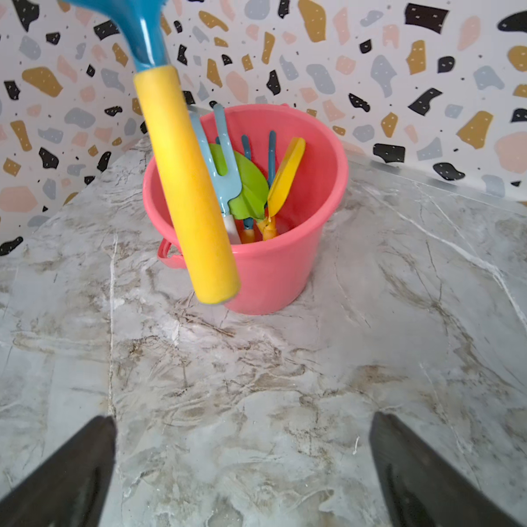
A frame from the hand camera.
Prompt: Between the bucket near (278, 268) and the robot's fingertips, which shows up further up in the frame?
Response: The bucket near (278, 268).

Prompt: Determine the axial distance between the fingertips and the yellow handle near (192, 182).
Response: Around 71 millimetres.

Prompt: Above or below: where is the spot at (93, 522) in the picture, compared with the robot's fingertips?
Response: Below.

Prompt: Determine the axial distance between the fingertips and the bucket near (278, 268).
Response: Around 199 millimetres.

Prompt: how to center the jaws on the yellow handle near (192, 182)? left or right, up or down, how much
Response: Left 25 millimetres, up 58 millimetres.

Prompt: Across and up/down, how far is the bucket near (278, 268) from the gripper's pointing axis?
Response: Right 31 millimetres, down 50 millimetres.

